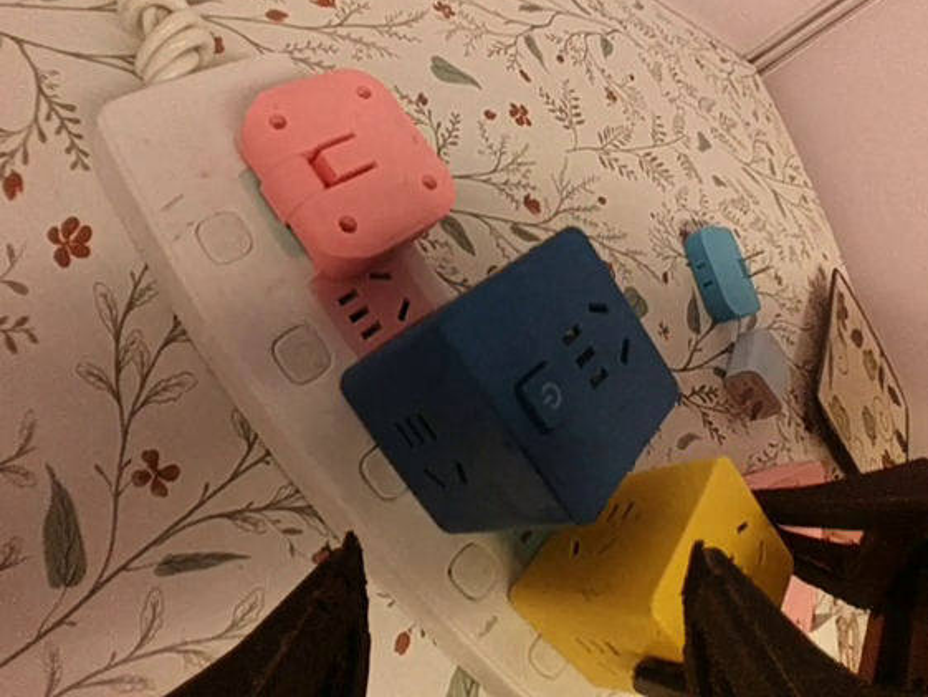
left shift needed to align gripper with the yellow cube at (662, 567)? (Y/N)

N

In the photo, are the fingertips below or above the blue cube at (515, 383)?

below

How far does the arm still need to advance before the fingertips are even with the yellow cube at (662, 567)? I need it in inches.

0.9

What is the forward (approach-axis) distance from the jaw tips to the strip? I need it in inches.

3.2

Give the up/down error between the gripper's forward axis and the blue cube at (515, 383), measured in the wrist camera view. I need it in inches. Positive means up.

0.7

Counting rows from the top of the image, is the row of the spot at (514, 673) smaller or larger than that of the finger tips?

larger

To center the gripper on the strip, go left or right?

left

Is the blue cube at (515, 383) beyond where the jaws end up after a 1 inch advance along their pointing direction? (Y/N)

Y

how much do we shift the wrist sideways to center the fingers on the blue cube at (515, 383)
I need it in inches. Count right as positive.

-0.1

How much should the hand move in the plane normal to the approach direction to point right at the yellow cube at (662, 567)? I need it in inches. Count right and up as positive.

1.4, -1.2

